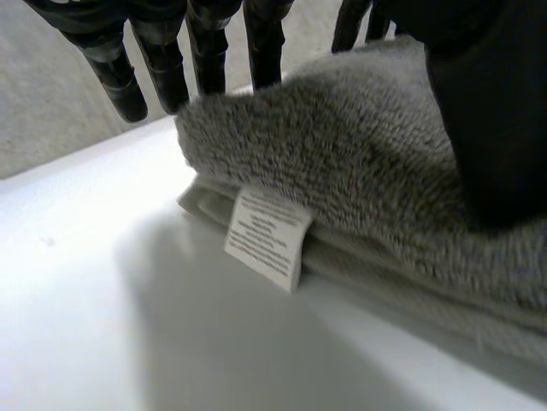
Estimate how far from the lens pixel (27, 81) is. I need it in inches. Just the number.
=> 20
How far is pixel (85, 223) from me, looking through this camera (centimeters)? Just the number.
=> 32
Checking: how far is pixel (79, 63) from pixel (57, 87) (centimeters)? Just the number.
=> 5
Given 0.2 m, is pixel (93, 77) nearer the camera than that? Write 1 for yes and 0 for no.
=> 0
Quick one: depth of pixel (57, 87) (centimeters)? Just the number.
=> 54
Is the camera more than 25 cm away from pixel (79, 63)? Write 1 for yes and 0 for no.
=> 1
